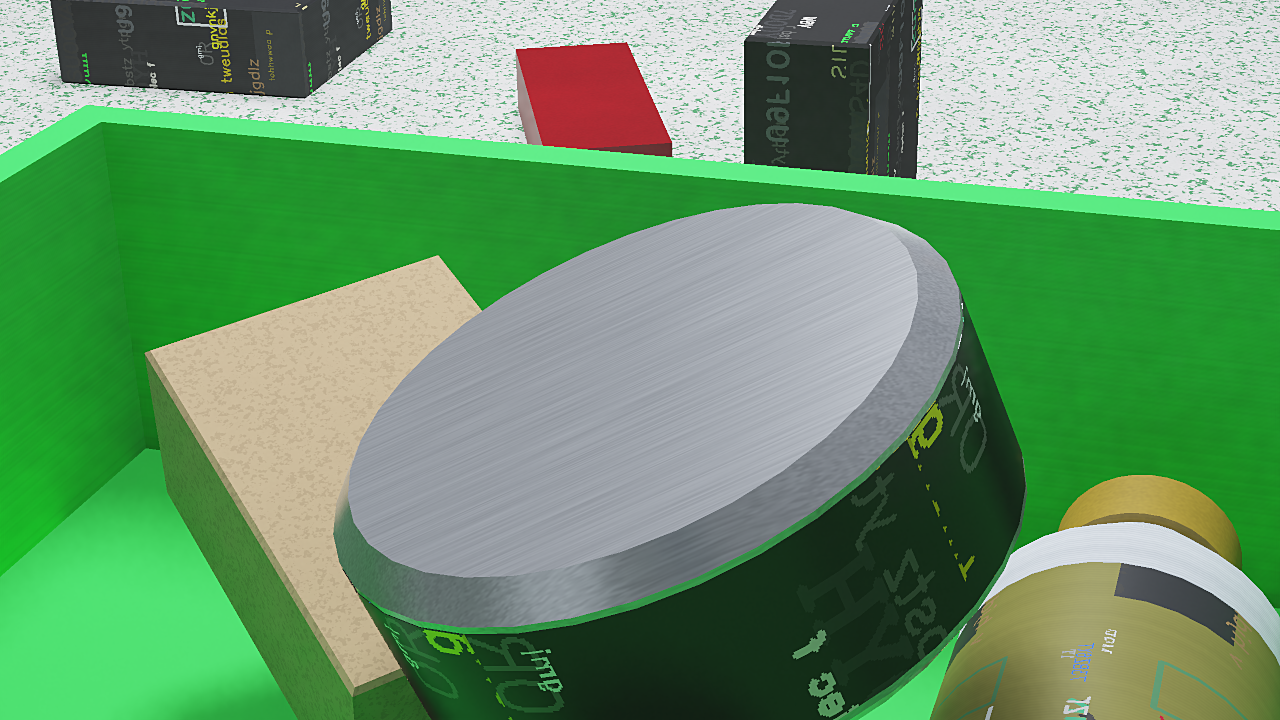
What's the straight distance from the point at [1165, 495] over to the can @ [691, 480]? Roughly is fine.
They're about 0.12 m apart.

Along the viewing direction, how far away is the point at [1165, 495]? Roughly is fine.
Roughly 0.34 m.

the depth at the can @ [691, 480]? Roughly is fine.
It's about 0.24 m away.

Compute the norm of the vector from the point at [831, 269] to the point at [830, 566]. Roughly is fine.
Close to 0.05 m.

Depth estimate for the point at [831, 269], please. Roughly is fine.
Looks like 0.27 m.

